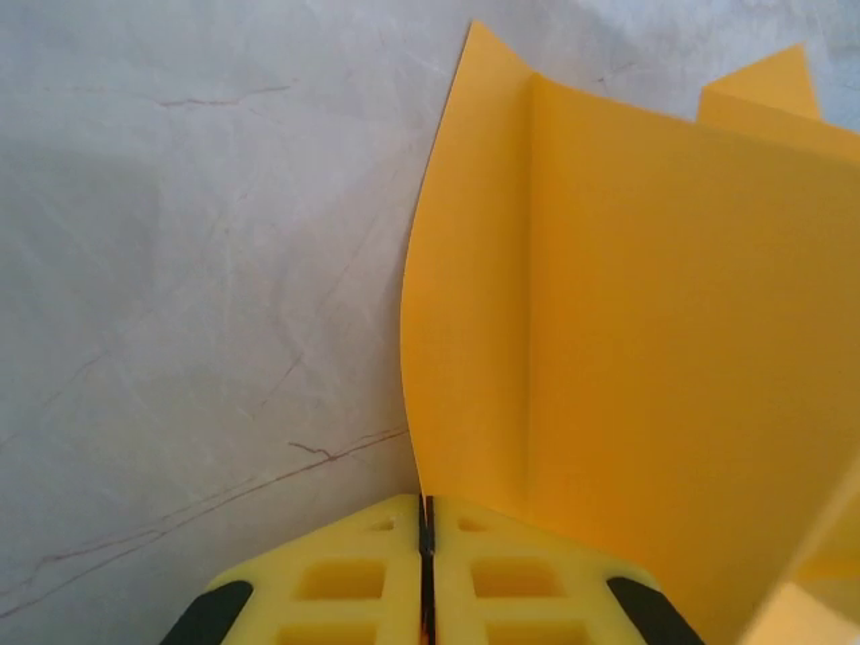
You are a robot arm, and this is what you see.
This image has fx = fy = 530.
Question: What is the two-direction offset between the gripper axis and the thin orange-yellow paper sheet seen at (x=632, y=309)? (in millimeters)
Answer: 33 mm to the right; 37 mm up

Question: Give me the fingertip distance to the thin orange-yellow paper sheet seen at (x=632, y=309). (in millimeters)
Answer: 51 mm

